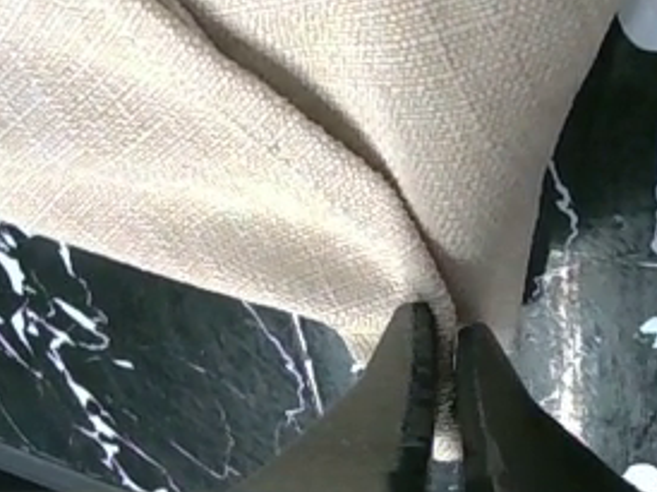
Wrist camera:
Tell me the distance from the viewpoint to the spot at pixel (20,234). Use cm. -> 23.4 cm.
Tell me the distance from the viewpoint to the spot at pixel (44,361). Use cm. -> 27.3 cm.
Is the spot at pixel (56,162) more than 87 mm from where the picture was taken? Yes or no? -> Yes.
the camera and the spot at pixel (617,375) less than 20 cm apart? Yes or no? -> Yes.
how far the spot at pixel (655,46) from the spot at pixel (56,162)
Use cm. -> 10.3 cm.
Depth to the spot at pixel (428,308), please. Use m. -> 0.145 m.
